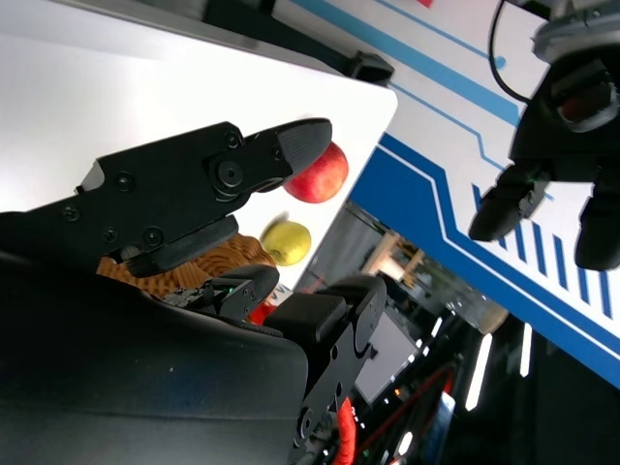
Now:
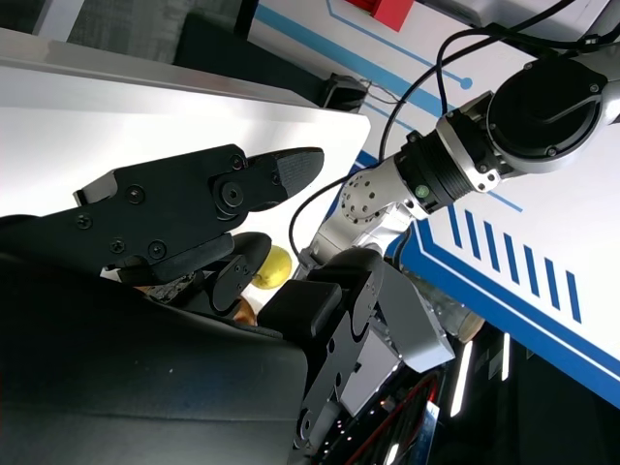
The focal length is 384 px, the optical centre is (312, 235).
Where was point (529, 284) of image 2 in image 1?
[557, 276]
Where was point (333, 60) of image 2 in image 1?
[360, 39]
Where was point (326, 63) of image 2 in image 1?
[353, 41]
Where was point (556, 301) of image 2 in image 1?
[585, 295]
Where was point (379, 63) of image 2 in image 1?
[407, 41]
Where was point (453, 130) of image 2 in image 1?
moved
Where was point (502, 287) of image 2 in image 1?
[528, 278]
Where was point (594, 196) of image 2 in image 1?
out of view
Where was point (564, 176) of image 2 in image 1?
hidden
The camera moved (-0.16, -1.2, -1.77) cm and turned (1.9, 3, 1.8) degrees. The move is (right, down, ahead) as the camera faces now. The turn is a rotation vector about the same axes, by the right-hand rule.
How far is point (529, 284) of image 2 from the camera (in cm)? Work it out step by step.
In image 1: (557, 276)
Lens distortion: small
Without the rotation = (557, 276) rotated by (-1.9, -3, -1.8) degrees = (532, 280)
Disparity in y = 280 - 284 = -4 px, too small to triangulate
Estimated depth ≈ 93.4 cm
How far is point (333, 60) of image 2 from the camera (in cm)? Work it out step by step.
In image 1: (360, 39)
Lens distortion: small
Without the rotation = (360, 39) rotated by (-1.9, -3, -1.8) degrees = (333, 55)
Disparity in y = 55 - 60 = -5 px, too small to triangulate
Estimated depth ≈ 114.0 cm
